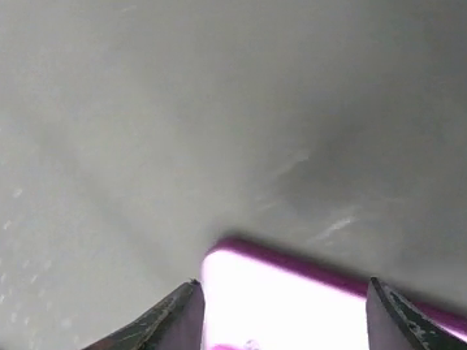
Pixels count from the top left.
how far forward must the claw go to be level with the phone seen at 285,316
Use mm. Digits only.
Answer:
9
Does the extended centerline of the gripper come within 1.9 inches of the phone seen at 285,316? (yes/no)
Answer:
yes
